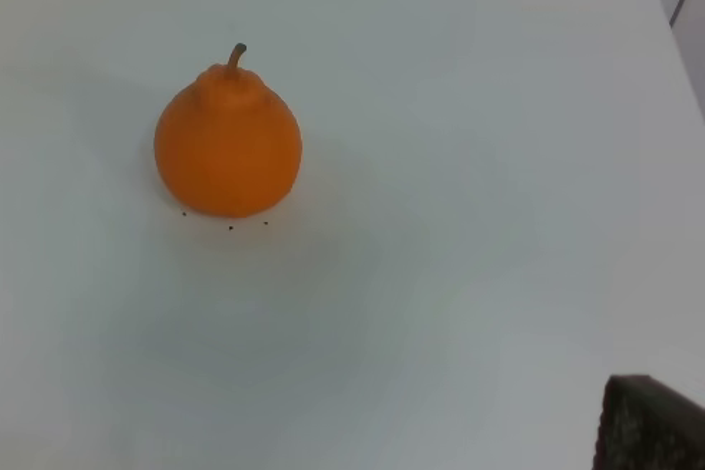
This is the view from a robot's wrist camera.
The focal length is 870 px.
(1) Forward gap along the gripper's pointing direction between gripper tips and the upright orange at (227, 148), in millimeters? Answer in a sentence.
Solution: Measured along the approach axis, the fingertips are short of the upright orange at (227, 148) by 334 millimeters.
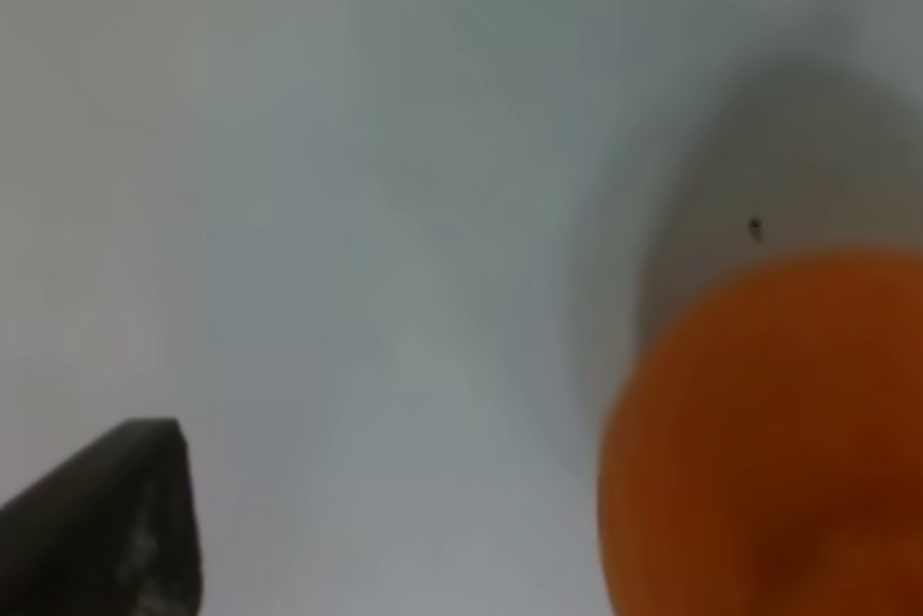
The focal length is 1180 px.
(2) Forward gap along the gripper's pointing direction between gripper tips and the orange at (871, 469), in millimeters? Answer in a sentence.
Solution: Measured along the approach axis, the fingertips are short of the orange at (871, 469) by 43 millimeters.
